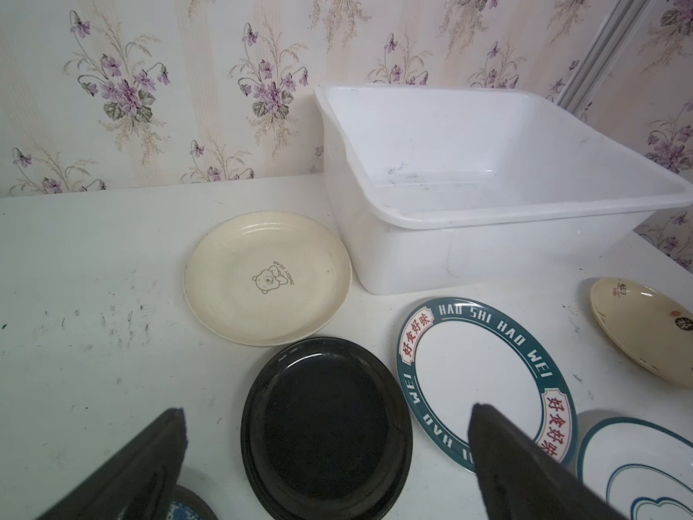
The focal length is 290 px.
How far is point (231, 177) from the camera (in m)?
0.53
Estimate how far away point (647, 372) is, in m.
0.35
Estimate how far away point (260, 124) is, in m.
0.50
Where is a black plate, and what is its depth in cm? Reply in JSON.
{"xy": [325, 428], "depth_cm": 26.9}
